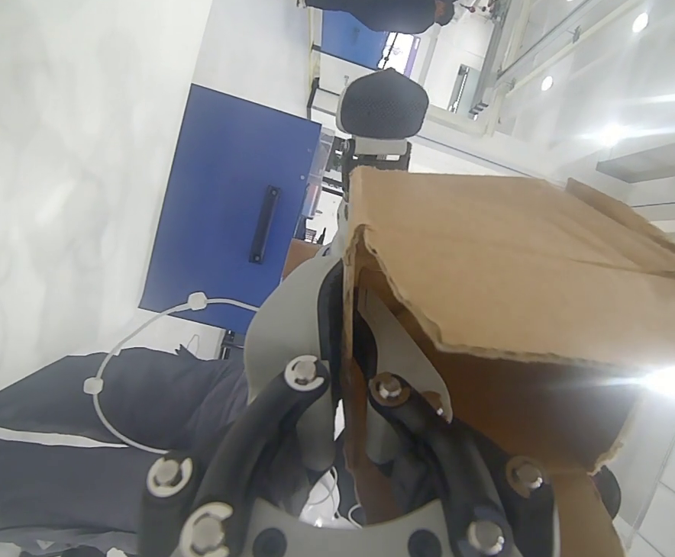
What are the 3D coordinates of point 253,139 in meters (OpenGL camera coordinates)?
(-0.146, 0.241, -0.646)

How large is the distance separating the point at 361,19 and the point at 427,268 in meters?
4.575

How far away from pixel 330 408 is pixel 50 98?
13.40 inches

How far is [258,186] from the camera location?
0.656 metres

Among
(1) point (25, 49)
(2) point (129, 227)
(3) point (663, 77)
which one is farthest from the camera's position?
(3) point (663, 77)

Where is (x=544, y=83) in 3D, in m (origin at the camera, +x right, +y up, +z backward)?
(3.399, 3.208, -5.866)

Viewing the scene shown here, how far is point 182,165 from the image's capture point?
637 millimetres

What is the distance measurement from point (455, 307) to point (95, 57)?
0.393m

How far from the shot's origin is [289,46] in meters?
4.253

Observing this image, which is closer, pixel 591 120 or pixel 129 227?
pixel 129 227

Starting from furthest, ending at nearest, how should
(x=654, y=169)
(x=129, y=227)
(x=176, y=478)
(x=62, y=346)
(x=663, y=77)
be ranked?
(x=654, y=169)
(x=663, y=77)
(x=129, y=227)
(x=62, y=346)
(x=176, y=478)

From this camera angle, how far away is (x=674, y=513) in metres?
4.042

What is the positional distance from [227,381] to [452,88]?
7149 mm

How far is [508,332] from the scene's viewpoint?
0.074 m

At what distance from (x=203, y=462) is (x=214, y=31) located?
2723mm

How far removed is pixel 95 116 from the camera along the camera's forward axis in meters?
0.345

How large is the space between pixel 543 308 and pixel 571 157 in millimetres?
6941

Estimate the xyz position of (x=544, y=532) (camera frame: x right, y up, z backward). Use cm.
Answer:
(3.9, -4.7, -6.3)

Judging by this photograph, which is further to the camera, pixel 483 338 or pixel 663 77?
pixel 663 77

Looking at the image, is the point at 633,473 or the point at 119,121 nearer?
the point at 119,121

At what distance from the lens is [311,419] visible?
0.088m

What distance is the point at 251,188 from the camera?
0.655 m

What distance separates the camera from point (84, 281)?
15.67 inches
